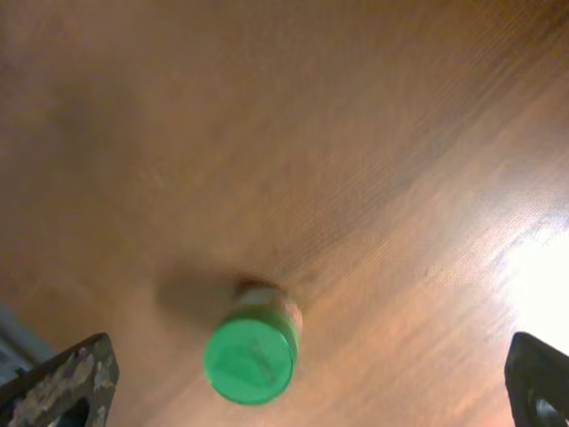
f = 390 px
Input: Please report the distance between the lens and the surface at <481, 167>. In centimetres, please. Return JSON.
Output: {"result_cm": 32.3}
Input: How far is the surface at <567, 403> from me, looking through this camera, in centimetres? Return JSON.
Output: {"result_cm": 6.9}
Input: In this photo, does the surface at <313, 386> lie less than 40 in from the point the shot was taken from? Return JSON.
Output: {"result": true}
